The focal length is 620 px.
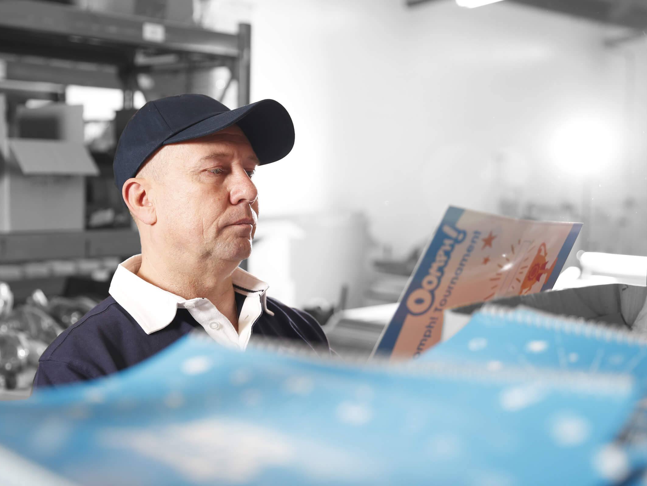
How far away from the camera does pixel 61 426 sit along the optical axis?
0.69ft

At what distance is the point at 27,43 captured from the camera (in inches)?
96.6

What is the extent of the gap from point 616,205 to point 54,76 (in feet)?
7.48

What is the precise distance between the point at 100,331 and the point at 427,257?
62cm

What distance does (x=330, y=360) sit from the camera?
0.23 metres

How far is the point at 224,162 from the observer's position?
3.85 ft

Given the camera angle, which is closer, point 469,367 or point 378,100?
point 469,367

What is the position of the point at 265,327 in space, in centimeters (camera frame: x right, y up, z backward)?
(-12, -17, -125)

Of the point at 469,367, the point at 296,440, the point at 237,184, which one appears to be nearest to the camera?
the point at 296,440

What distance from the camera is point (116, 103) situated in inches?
108

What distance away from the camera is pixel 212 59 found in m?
2.61

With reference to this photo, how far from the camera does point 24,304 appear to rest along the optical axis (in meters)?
2.40

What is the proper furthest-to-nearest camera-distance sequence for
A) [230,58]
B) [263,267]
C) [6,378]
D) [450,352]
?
[263,267], [230,58], [6,378], [450,352]

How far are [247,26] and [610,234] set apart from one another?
177cm

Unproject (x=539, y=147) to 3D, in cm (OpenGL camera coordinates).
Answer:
(126, 55, -366)

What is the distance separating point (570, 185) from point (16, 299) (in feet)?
8.59

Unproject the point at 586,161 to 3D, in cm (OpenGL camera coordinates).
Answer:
(126, 39, -304)

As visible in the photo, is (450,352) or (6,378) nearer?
(450,352)

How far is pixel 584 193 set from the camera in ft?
10.3

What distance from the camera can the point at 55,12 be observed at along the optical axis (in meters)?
1.81

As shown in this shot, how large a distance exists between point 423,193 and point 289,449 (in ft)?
13.9

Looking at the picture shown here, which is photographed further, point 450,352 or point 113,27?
point 113,27

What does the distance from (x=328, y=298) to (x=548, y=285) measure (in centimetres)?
363
